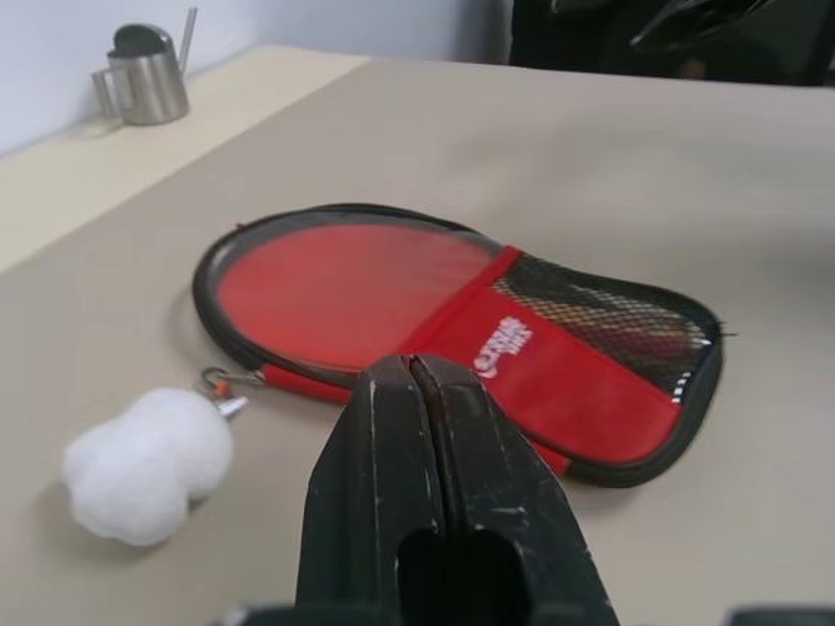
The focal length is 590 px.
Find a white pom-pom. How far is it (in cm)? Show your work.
Location: (134, 470)
Edge pixels: (117, 417), (183, 521)
Apparent span = √((183 − 117)² + (521 − 417)²) = 123 px
True span ≈ 5.0 cm
Depth = focal length × true span ÷ apparent span = 590 × 5.0 ÷ 123 = 24.0 cm
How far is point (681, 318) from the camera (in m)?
0.284
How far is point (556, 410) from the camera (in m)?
0.248
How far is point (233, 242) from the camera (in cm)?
37.5
